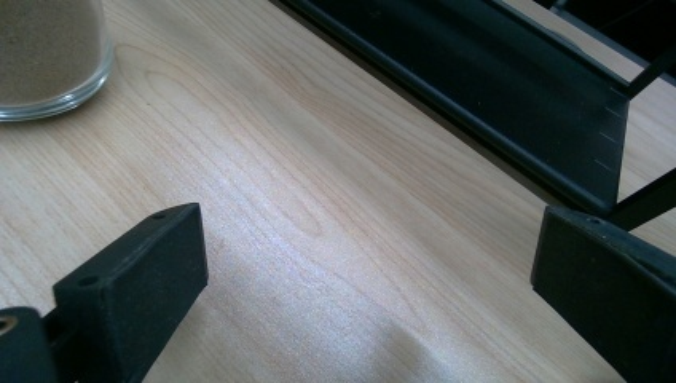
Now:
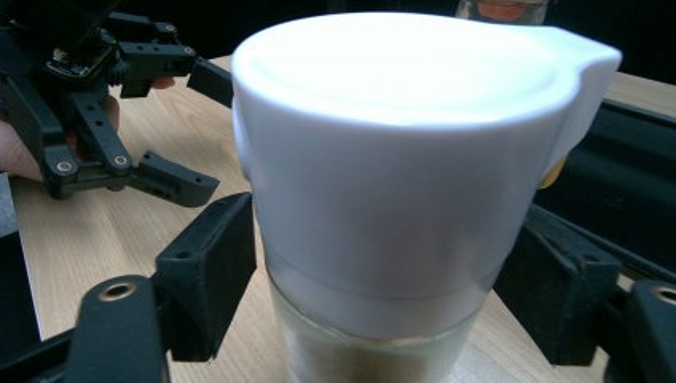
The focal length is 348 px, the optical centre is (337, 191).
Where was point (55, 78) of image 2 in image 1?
out of view
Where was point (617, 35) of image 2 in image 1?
out of view
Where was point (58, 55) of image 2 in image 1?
out of view
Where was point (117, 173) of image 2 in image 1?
out of view
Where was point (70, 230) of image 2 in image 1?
out of view
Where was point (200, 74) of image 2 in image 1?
out of view
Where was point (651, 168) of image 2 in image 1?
[418, 0]
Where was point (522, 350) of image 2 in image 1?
[227, 90]
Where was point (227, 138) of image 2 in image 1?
out of view
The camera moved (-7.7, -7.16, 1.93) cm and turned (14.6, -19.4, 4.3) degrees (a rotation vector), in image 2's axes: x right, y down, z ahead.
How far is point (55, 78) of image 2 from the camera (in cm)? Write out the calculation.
Same point in image 1: out of view, so can't triangulate
Depth by eye ≈ 16.8 cm
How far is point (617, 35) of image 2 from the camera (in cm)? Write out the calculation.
Same point in image 1: out of view, so can't triangulate
Depth by eye ≈ 158.7 cm
